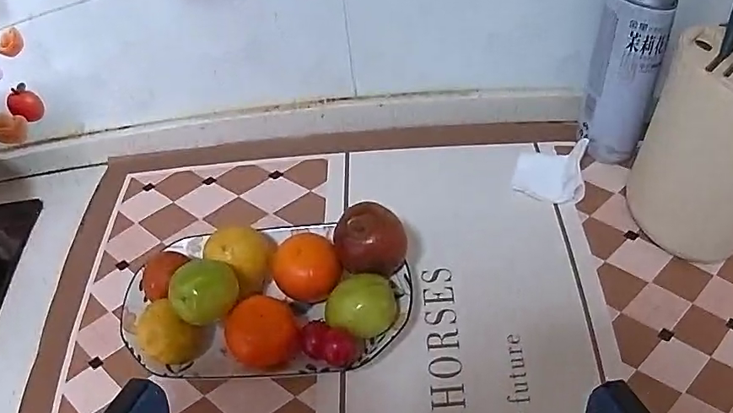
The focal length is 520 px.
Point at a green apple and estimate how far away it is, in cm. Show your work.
Position in the image: (362, 305)
Endpoints: (333, 291), (395, 317)
Size in the image = √((395 - 333)² + (317 - 291)²) = 67 px
Actual size ≈ 5.6 cm
Distance = focal length × actual size / size in the image = 520 × 5.6 / 67 = 43.5 cm
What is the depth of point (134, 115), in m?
0.62
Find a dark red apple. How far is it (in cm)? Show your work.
Position in the image: (371, 236)
Endpoints: (333, 235), (406, 241)
Size in the image = √((406 - 333)² + (241 - 235)²) = 73 px
Actual size ≈ 6.4 cm
Distance = focal length × actual size / size in the image = 520 × 6.4 / 73 = 45.6 cm
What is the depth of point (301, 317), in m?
0.48
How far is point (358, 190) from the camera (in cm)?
58.5
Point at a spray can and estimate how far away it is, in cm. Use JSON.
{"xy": [638, 3], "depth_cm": 43.1}
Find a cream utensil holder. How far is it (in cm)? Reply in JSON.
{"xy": [718, 149], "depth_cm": 38.7}
